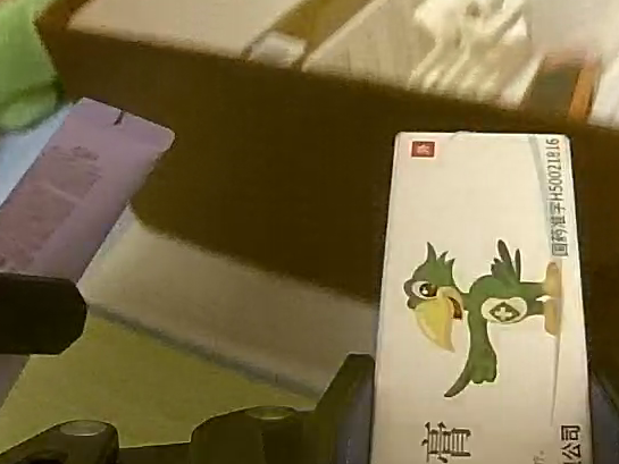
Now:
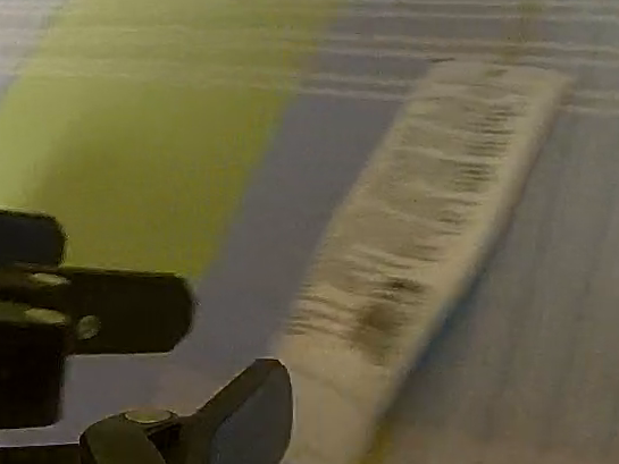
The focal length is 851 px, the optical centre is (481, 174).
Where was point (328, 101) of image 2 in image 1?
out of view
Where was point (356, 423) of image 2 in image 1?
out of view
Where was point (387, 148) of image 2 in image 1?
out of view
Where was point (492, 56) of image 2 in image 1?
out of view
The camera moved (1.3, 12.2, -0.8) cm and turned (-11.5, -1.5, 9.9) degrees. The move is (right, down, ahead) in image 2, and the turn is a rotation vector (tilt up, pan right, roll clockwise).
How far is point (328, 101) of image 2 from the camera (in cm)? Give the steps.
In image 1: out of view, so can't triangulate
Depth by eye ≈ 27.1 cm
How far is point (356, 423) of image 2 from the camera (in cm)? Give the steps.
In image 1: out of view, so can't triangulate
Depth by eye ≈ 18.7 cm
